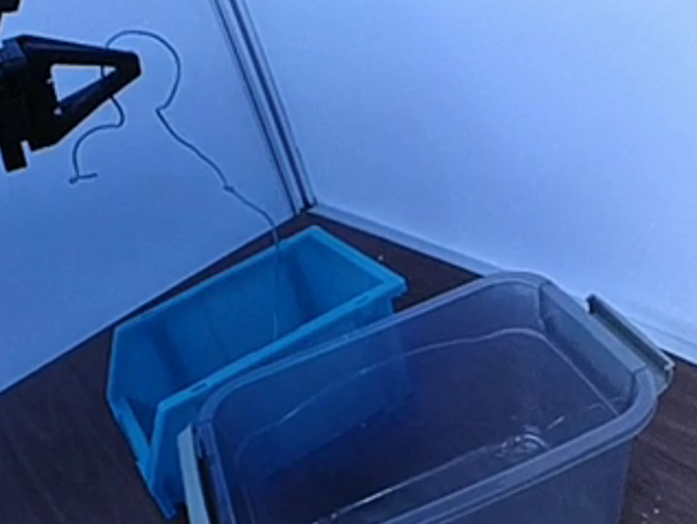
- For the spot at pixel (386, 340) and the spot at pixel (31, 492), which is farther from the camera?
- The spot at pixel (31, 492).
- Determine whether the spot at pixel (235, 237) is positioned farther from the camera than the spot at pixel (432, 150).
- Yes.
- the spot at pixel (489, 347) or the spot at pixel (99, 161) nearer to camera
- The spot at pixel (489, 347).
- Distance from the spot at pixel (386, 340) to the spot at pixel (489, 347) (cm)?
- 7.5 centimeters.
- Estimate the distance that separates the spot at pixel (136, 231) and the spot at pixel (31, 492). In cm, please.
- 39.4 centimeters.
